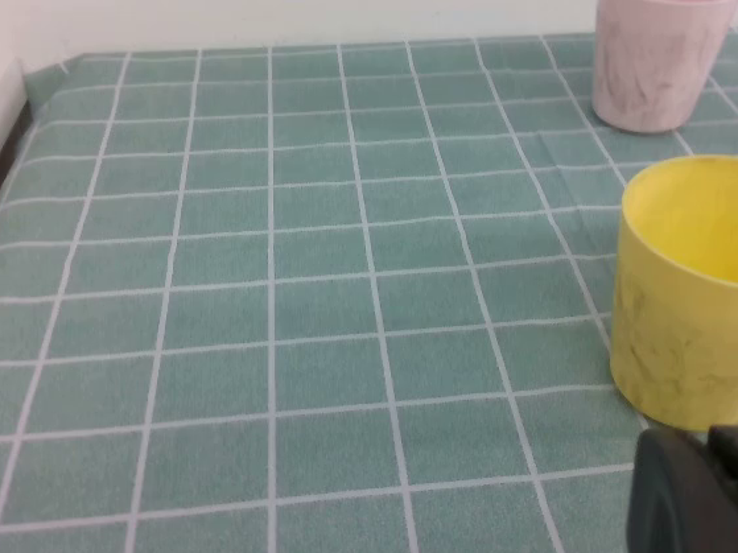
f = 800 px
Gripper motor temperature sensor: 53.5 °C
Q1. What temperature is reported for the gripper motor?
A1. 53.5 °C

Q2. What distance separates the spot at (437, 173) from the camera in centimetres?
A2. 46.8 cm.

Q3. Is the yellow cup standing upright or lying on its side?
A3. The yellow cup is standing upright.

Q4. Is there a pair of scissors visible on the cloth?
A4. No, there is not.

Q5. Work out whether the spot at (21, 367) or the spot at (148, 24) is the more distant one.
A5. The spot at (148, 24).

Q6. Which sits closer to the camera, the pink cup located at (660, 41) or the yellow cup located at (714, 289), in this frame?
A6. The yellow cup.

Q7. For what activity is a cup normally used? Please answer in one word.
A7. Drinking

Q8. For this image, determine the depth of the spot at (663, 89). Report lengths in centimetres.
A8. 46.9 cm.

